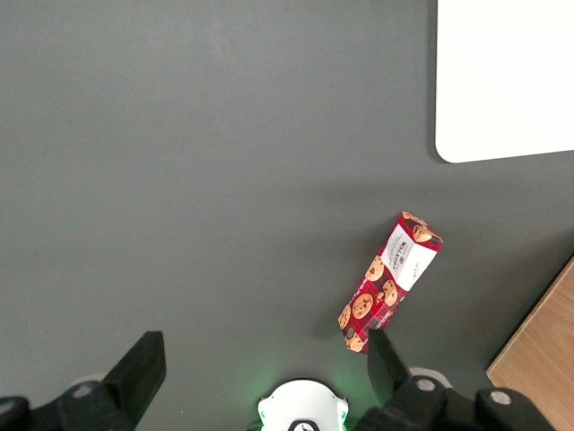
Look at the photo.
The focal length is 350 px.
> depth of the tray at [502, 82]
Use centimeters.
51.2 cm.
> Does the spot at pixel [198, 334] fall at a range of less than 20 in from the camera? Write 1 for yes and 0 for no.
0
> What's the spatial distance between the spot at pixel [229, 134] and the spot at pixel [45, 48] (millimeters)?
291 mm.
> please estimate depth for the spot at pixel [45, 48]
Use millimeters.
510 mm.
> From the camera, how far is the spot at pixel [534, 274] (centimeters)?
61.9 cm.
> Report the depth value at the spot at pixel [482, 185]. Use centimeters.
56.7 cm.
